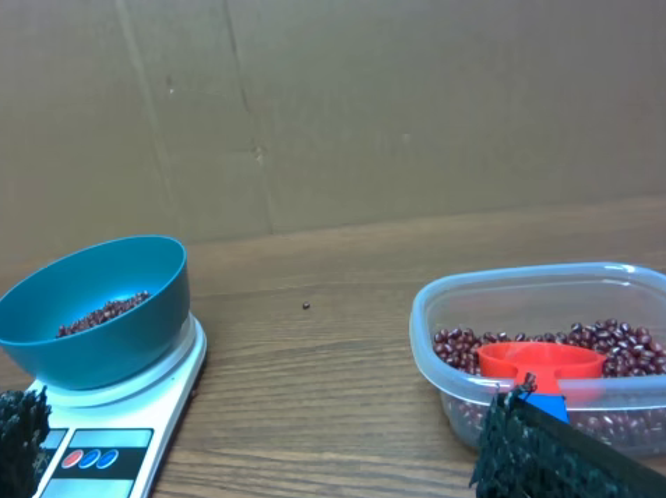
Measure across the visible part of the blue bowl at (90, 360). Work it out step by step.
Physical span ≈ 13.6 cm
Opposite edges: (11, 355), (187, 277)
Span in the image = √((187 − 11)² + (355 − 277)²) = 193 px
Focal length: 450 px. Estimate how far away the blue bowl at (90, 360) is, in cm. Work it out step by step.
Distance from the camera = focal length × physical span / span in the image = 450 × 13.6 / 193 = 31.7 cm
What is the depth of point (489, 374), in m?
0.266
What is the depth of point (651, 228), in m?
0.462
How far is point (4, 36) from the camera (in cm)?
61.4
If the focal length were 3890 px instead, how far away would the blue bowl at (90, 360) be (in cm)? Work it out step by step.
Distance from the camera = focal length × physical span / span in the image = 3890 × 13.6 / 193 = 274.1 cm
